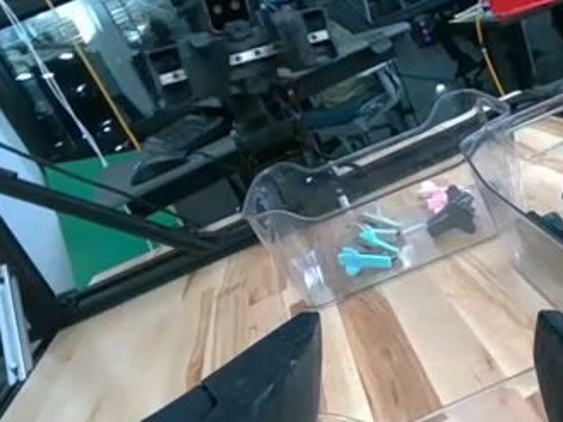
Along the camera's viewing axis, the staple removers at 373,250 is 49.6 centimeters out.
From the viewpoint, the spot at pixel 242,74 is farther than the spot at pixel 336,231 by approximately 7.4 centimeters.
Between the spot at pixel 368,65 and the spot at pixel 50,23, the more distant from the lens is the spot at pixel 50,23.
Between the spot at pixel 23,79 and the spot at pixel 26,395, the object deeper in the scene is the spot at pixel 23,79.
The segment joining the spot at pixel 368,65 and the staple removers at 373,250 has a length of 91.0 centimeters.
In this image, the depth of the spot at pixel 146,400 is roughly 50.6 centimeters.
